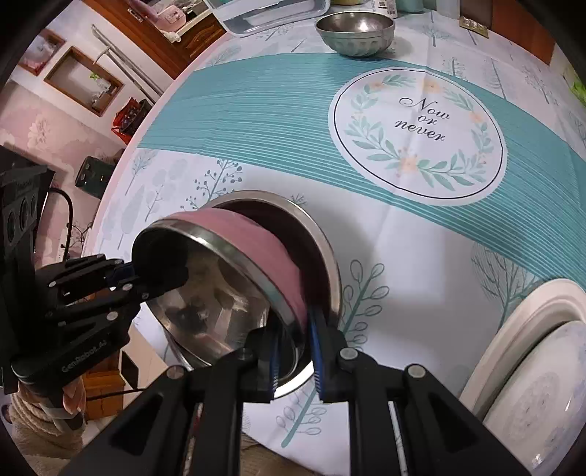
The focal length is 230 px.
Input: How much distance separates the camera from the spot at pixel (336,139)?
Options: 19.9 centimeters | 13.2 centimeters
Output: 19.9 centimeters
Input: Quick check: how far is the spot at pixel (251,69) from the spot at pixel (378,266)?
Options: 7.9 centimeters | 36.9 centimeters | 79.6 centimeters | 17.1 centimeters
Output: 36.9 centimeters
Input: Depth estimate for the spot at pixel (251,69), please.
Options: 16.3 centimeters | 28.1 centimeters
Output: 28.1 centimeters
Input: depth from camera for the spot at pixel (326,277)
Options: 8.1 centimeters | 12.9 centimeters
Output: 12.9 centimeters
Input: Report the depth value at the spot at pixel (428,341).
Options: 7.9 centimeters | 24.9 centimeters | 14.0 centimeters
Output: 14.0 centimeters
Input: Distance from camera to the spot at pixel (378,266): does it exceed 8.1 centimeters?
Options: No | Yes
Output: Yes
